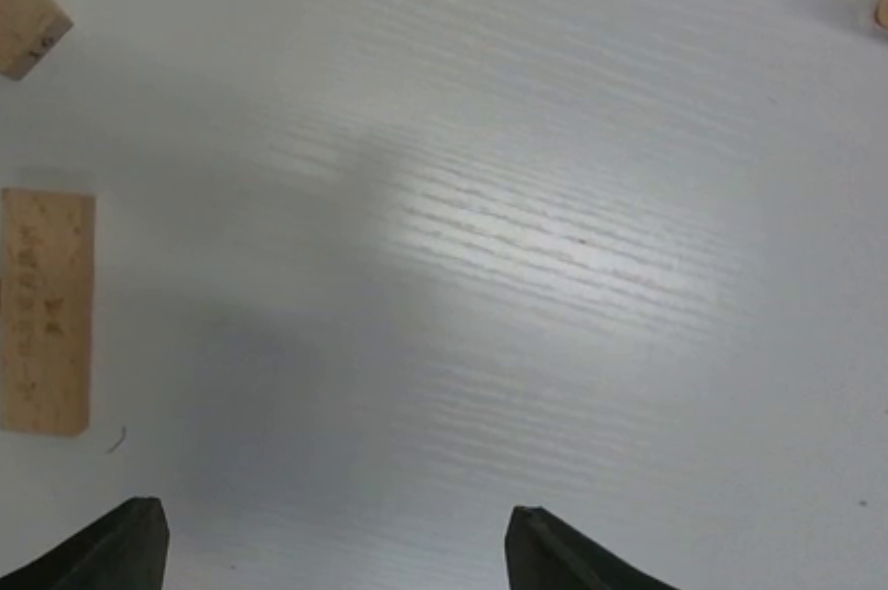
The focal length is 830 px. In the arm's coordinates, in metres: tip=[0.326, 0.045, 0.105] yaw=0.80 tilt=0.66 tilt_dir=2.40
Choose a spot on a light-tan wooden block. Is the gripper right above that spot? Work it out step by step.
Light-tan wooden block: at (47, 227)
Spot straight below the gripper: (341, 404)
Error right in the image ~ -0.087 m
Error up in the image ~ 0.056 m
Image right, in the arm's axes = (cos(yaw), sin(yaw)) = (cos(0.80), sin(0.80)) = (0.697, 0.717)
Image up, in the arm's axes = (-sin(yaw), cos(yaw)) = (-0.717, 0.697)
Move = error right * image right + error up * image up = -0.087 * (0.697, 0.717) + 0.056 * (-0.717, 0.697) = (-0.101, -0.023) m
Goal = tip + move = (0.326, 0.045) + (-0.101, -0.023) = (0.225, 0.022) m
Distance to move = sqrt((-0.101)**2 + (-0.023)**2) = 0.104 m
Lined up (within 0.02 m)? 0.104 >= 0.02, so no
